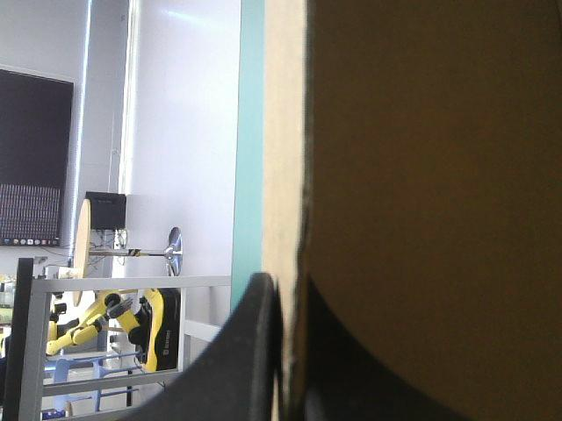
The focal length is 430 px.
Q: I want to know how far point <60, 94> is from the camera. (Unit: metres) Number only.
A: 4.419
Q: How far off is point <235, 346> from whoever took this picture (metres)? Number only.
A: 0.079
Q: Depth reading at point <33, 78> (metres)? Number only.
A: 4.316
